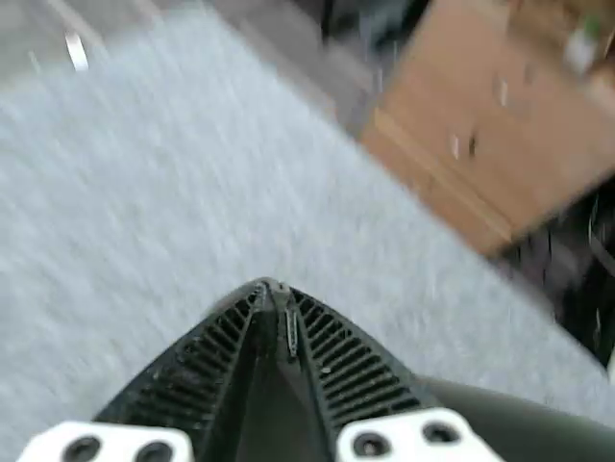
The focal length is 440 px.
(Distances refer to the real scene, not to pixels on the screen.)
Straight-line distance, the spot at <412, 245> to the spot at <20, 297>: 15 in.
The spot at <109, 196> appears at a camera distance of 17 in.
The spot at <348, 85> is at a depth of 59 in.
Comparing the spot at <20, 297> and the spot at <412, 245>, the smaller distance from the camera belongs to the spot at <20, 297>.
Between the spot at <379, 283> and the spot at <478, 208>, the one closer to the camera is the spot at <379, 283>.
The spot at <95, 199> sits 17 in from the camera.
